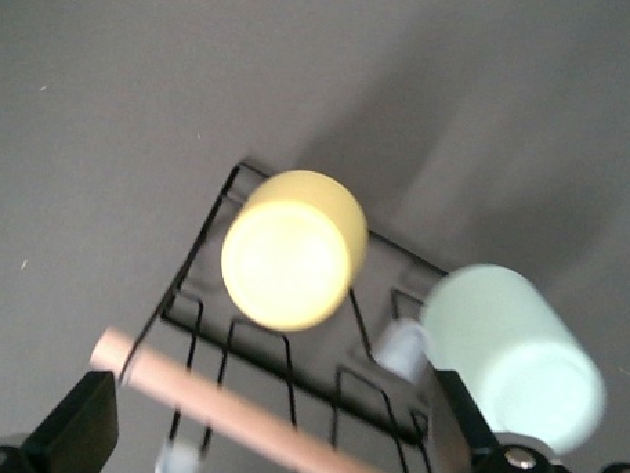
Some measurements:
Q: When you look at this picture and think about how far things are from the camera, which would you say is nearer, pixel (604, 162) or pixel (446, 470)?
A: Pixel (446, 470)
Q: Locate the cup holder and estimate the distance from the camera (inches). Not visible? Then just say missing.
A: (267, 339), 16.1 inches
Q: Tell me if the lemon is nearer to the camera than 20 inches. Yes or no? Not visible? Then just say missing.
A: missing
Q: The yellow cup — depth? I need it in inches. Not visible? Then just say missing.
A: 8.9 inches
